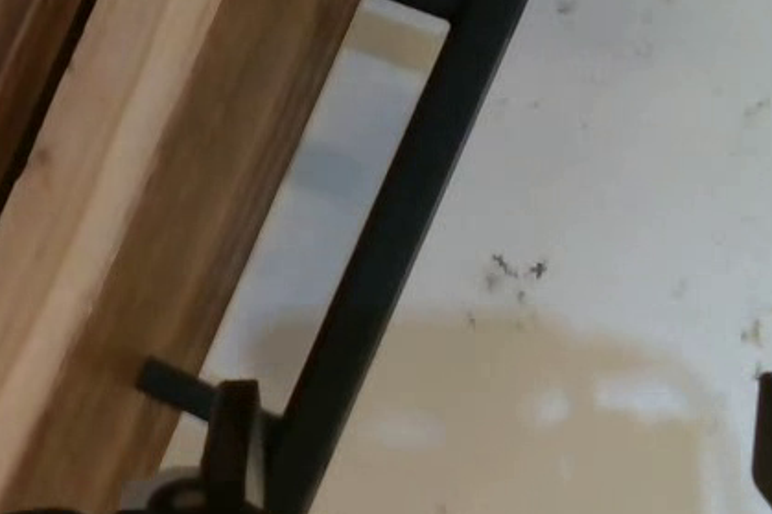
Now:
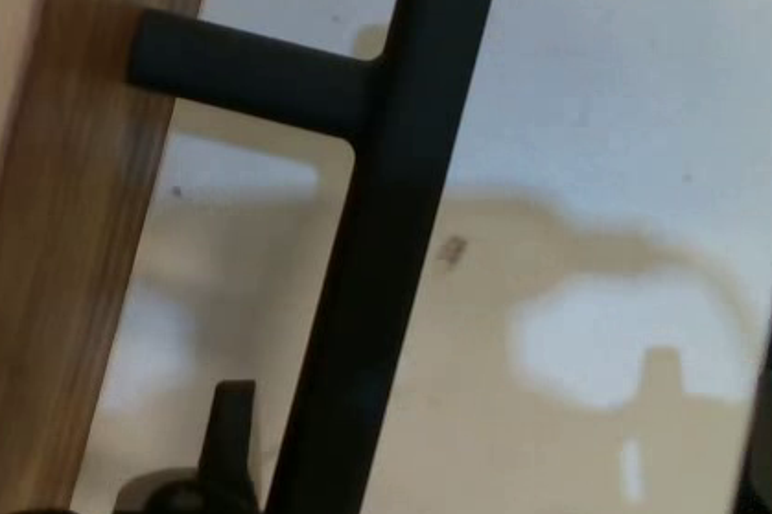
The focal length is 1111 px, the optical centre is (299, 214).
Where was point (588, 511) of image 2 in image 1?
out of view
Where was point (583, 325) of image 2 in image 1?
out of view
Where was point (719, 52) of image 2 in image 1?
out of view
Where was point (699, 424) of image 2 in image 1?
out of view
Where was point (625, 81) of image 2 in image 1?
out of view
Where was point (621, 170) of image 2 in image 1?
out of view
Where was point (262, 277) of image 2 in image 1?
out of view
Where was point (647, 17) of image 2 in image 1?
out of view
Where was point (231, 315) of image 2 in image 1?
out of view
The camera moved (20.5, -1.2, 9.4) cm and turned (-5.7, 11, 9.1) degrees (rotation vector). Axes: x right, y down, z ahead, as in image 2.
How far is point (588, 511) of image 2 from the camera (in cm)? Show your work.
Match in image 1: out of view, so can't triangulate
Depth by eye ≈ 24.3 cm
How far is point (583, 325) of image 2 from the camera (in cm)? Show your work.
Match in image 1: out of view, so can't triangulate
Depth by eye ≈ 24.4 cm
